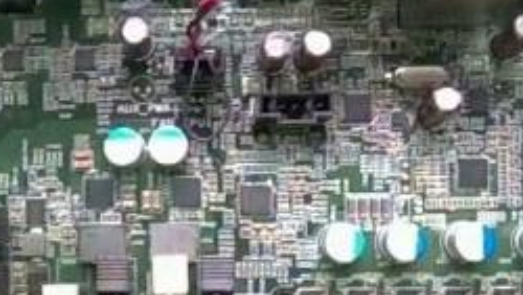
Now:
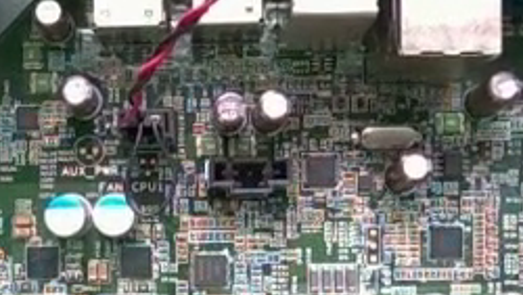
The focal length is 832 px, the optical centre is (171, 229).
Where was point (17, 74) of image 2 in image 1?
[75, 19]
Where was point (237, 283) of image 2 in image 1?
[280, 212]
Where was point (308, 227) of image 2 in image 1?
[346, 159]
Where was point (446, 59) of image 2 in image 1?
out of view
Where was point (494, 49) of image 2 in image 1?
out of view
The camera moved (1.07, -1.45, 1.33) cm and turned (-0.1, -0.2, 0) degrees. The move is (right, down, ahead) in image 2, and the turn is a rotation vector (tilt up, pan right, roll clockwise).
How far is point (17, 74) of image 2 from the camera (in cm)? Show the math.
Same point in image 1: (75, 19)
Lens distortion: small
With the camera's turn undone = (75, 19) rotated by (0.1, 0.2, 0) degrees = (78, 18)
Parallax in x = 78 - 17 = 61 px
Pixels from centre = 78 - 171 = -93 px
Depth = (focal length * move right - pixels from centre * move ahead) / parallax = (832 * 1.07 - (-93) * 1.33) / 61 = (890.24 - (-123.69)) / 61 = 1013.93 / 61 = 16.6 cm
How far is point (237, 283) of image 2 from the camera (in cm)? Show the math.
Same point in image 1: (280, 212)
Lens distortion: small
With the camera's turn undone = (280, 212) rotated by (0.1, 0.2, 0) degrees = (283, 211)
Parallax in y = 211 - 283 = -72 px
Pixels from centre = 211 - 229 = -18 px
Depth = (focal length * move down - pixels from centre * move ahead) / parallax = (832 * (-1.45) - (-18) * 1.33) / (-72) = (-1206.4 - (-23.94)) / (-72) = -1182.46 / (-72) = 16.4 cm
